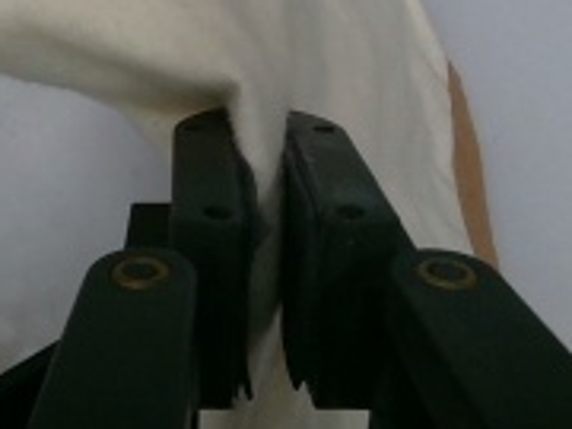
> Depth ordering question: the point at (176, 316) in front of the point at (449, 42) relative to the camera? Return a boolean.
True
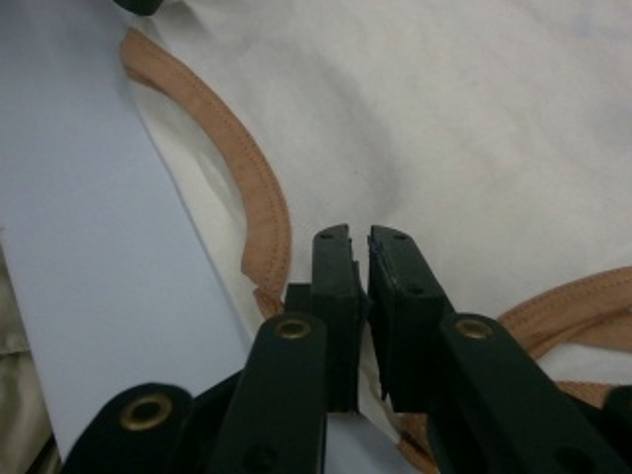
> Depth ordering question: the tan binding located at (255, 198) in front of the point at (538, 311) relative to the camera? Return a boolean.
False
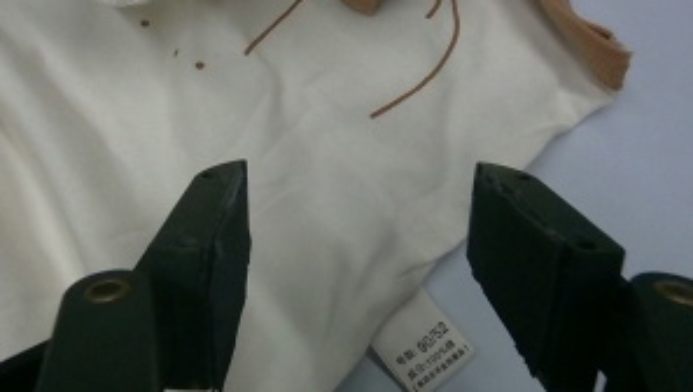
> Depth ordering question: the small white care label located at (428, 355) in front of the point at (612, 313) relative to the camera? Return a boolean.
False
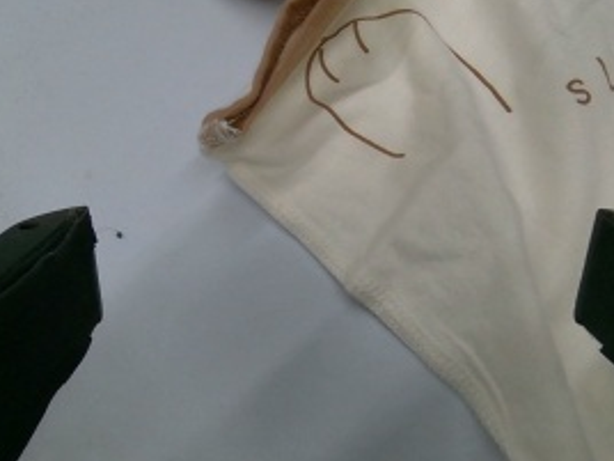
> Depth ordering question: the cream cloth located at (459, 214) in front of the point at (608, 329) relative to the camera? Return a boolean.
False
